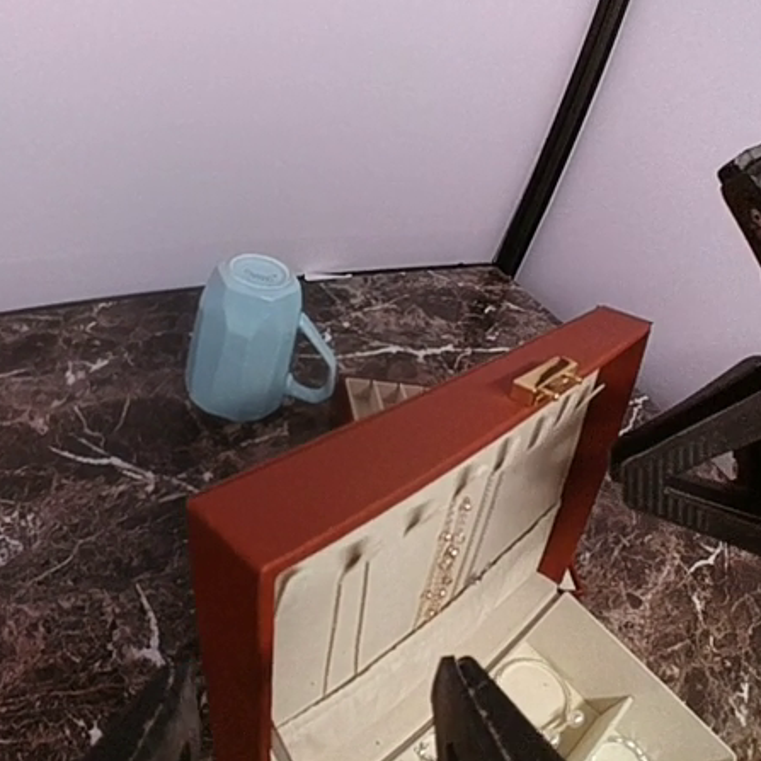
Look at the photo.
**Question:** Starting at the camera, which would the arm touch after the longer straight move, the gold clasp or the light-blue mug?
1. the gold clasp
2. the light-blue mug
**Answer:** 2

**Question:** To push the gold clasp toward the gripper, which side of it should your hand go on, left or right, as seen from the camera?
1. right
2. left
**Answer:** 1

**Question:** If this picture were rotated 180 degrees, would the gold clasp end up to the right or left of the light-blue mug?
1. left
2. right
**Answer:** 1

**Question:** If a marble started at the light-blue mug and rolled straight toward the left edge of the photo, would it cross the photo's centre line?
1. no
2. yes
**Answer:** 1

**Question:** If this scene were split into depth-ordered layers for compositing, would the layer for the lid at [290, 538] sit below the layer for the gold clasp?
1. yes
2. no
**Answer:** 2

